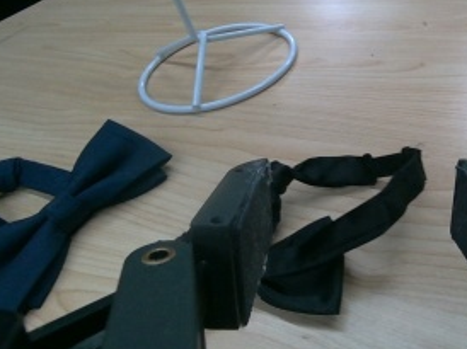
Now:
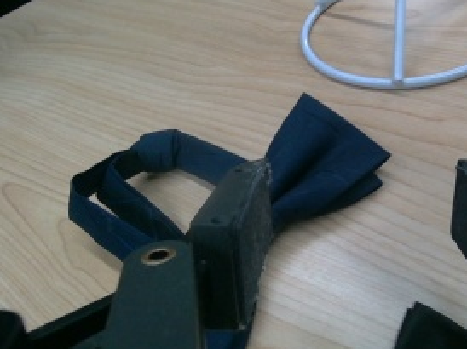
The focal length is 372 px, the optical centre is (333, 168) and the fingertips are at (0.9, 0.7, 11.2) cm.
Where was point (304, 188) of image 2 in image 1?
[102, 183]
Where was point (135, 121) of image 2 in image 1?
out of view
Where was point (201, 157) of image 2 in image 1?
[38, 175]
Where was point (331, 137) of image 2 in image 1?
[127, 147]
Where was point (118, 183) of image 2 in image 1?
out of view
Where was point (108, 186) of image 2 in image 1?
out of view
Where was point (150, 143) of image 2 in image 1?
out of view
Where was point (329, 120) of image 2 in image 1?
[126, 135]
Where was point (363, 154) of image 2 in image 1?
[150, 156]
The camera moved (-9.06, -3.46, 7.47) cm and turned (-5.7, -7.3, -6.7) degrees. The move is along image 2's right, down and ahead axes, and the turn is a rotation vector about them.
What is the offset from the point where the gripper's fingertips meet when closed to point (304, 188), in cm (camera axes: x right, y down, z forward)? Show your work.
Match in image 1: (102, 183)
Lens distortion: small
Without the rotation = (102, 183) rotated by (5.7, 7.3, 6.7) degrees = (164, 123)
Disparity in x = 164 − 304 = -140 px
Pixels from centre = 164 − 333 = -169 px
Depth = (focal length × move right − pixels from centre × move ahead) ÷ disparity = (372 × (-9.06) − (-169) × 7.47) ÷ (-140) = (-3370.32 − (-1262.43)) ÷ (-140) = -2107.89 ÷ (-140) = 15.1 cm
Right of the camera = (x − centre x) × depth ÷ focal length = (304 − 333) × 15.1 ÷ 372 = -1.2 cm
Down from the camera = (y − centre y) × depth ÷ focal length = (188 − 168) × 15.1 ÷ 372 = 0.8 cm
From the fingertips = (right, down, depth) − fingertips = (-1.2, 0.8, 15.1) − (0.9, 0.7, 11.2) = (-2.1, 0.1, 3.9) cm
Would closing now pinch that exact spot? no
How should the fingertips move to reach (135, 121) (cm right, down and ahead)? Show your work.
Match in image 1: out of view, so can't triangulate
Depth by eye ≈ 22.4 cm
Right of the camera = (x − centre x) × depth ÷ focal length = (135 − 333) × 22.4 ÷ 372 = -11.9 cm
Down from the camera = (y − centre y) × depth ÷ focal length = (121 − 168) × 22.4 ÷ 372 = -2.8 cm
From the fingertips = (right, down, depth) − fingertips = (-11.9, -2.8, 22.4) − (0.9, 0.7, 11.2) = (-12.8, -3.5, 11.2) cm
Would closing now pinch that exact spot? no
